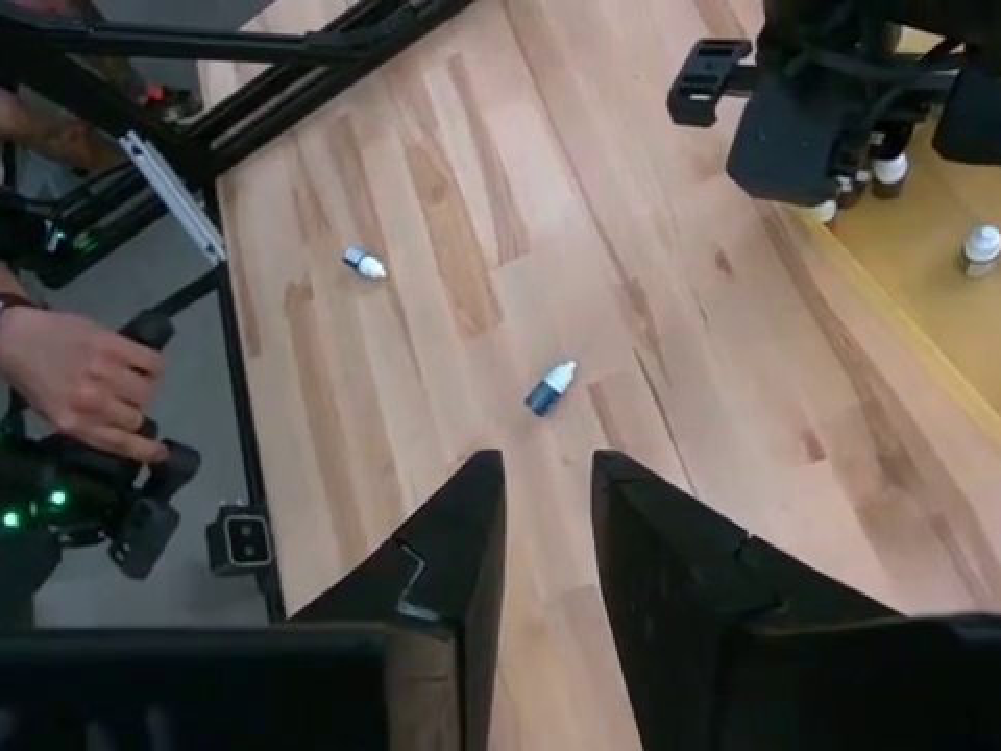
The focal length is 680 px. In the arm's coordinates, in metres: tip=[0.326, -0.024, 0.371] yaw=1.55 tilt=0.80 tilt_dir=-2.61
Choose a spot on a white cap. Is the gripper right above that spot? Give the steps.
White cap: at (983, 249)
Spot straight below the gripper: (795, 555)
Gap right in the image ≈ 0.125 m
Gap up in the image ≈ 0.169 m
Image right, in the arm's axes = (cos(yaw), sin(yaw)) = (cos(1.55), sin(1.55)) = (0.021, 1.000)
Image up, in the arm's axes = (-sin(yaw), cos(yaw)) = (-1.000, 0.021)
Move = gap right × image right + gap up × image up = 0.125 × (0.021, 1.000) + 0.169 × (-1.000, 0.021) = (-0.166, 0.129) m
New position = tip + move = (0.326, -0.024) + (-0.166, 0.129) = (0.160, 0.105) m
Distance to move = √((-0.166)² + 0.129²) = 0.210 m
Lined up (within 0.02 m)? 0.210 ≥ 0.02, so no
